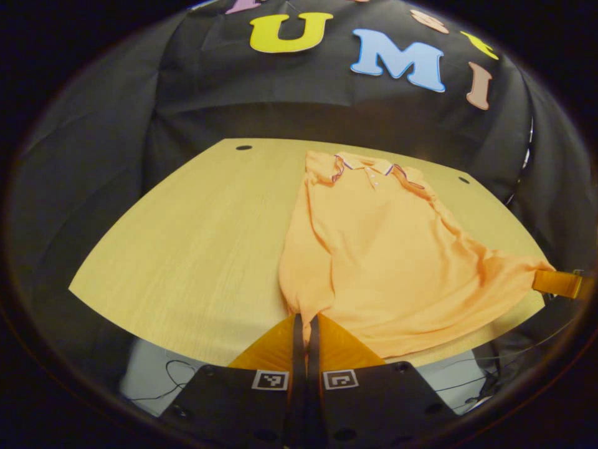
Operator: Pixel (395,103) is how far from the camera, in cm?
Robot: I'd say 56.0 centimetres.
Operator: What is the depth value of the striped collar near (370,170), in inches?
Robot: The camera is 20.4 inches from the striped collar near (370,170).
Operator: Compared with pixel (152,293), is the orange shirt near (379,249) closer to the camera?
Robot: No
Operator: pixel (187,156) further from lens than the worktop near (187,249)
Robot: Yes
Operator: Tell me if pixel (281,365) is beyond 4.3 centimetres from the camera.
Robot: Yes
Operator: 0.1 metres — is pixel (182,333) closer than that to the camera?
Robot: No
